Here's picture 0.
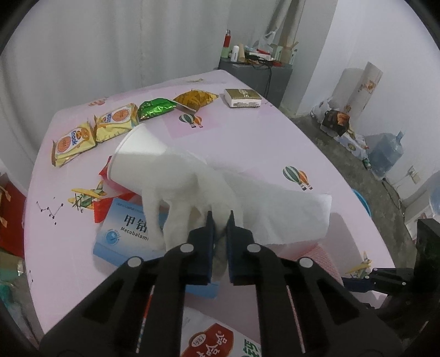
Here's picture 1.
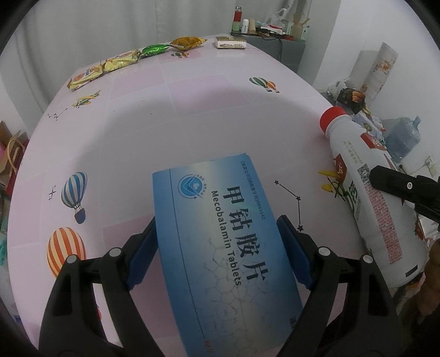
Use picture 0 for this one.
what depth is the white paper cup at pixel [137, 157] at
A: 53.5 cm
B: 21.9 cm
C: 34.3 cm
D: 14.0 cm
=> D: 14.0 cm
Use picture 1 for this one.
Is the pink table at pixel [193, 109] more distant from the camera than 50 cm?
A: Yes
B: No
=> B: No
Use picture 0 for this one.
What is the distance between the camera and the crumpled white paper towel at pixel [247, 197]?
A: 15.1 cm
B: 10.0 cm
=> A: 15.1 cm
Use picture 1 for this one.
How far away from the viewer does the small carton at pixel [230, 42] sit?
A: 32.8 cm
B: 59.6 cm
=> A: 32.8 cm
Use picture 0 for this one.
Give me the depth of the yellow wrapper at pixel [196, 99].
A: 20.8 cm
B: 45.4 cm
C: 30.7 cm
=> C: 30.7 cm
